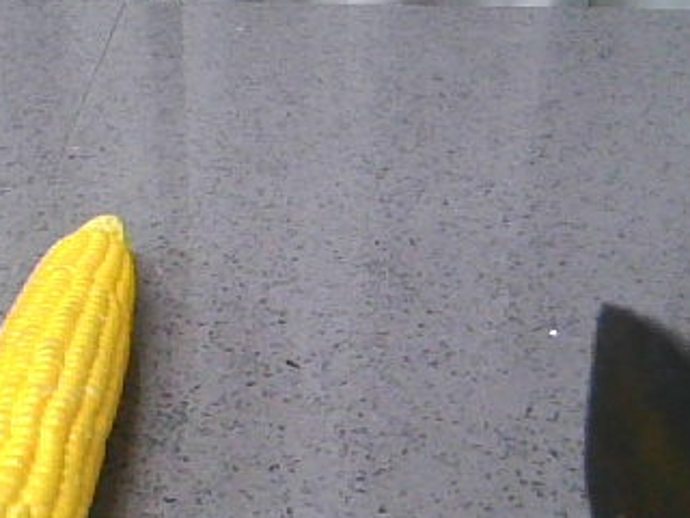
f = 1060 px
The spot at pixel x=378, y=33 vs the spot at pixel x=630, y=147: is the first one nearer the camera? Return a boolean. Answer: False
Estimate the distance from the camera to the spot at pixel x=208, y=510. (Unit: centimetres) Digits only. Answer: 36.1
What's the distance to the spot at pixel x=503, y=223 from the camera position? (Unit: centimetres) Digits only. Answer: 50.4
